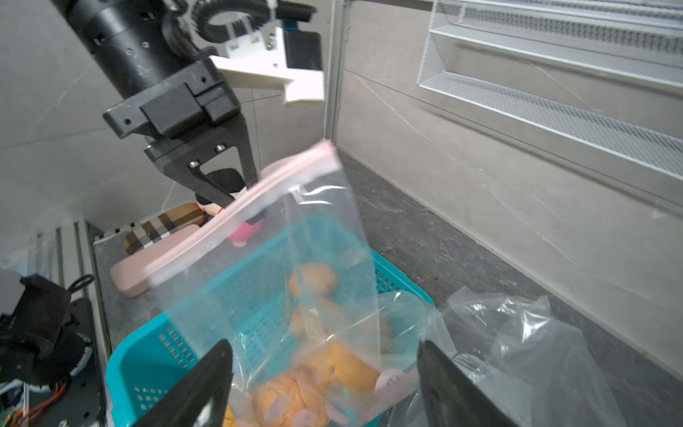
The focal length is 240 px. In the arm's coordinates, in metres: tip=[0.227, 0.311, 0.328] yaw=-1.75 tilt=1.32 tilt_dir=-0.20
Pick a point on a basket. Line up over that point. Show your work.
Basket: pixel (150, 360)
Going straight down, the gripper lands: below the image
Offset right in the image ≈ -0.205 m
Offset up in the image ≈ 0.074 m
Image right, in the arm's axes = (cos(yaw), sin(yaw)) = (cos(-1.75), sin(-1.75)) = (-0.178, -0.984)
Image up, in the arm's axes = (-sin(yaw), cos(yaw)) = (0.984, -0.178)
Move = offset right × image right + offset up × image up = -0.205 × (-0.178, -0.984) + 0.074 × (0.984, -0.178) = (0.109, 0.189) m
Goal = tip + move = (0.227, 0.311) + (0.109, 0.189) = (0.336, 0.500) m
Length of the move = √(0.109² + 0.189²) = 0.218 m
Lined up already (within 0.02 m)? 0.218 ≥ 0.02, so no
